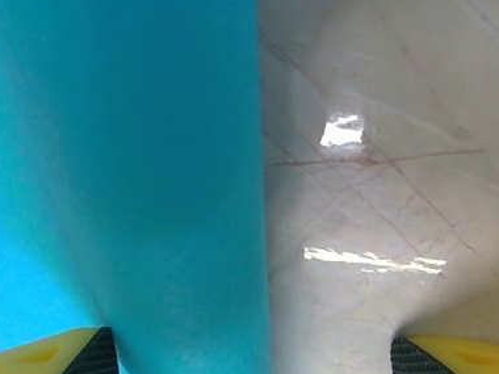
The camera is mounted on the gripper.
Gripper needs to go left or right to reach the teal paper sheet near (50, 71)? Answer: Looks like left.
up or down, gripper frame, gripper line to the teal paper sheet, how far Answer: Target offset 0.052 m up.
